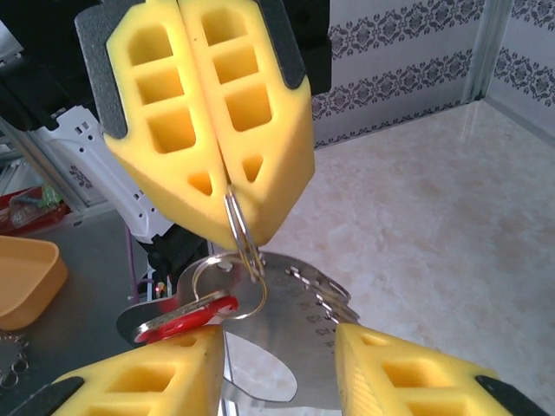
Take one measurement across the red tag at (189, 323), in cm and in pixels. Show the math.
Real size: about 2.4 cm
Edge pixels: (147, 343), (238, 302)
Size in pixels = sqrt((238 - 147)^2 + (343 - 302)^2) = 100 px
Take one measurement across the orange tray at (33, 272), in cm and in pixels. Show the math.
Real size: about 15.3 cm
Edge pixels: (33, 239), (33, 321)
Size in pixels = 321 - 239 = 82 px
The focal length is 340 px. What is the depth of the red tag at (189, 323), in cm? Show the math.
Depth = focal length * real size / size in pixels = 340 * 2.4 / 100 = 8.2 cm
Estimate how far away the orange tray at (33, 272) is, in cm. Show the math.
Depth = focal length * real size / size in pixels = 340 * 15.3 / 82 = 63.4 cm
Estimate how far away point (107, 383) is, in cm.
6.4
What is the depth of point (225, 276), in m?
0.092
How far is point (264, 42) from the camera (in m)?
0.084
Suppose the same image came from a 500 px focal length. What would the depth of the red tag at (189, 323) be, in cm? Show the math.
Depth = focal length * real size / size in pixels = 500 * 2.4 / 100 = 12.0 cm
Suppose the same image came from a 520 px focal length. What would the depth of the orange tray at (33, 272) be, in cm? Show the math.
Depth = focal length * real size / size in pixels = 520 * 15.3 / 82 = 97.0 cm
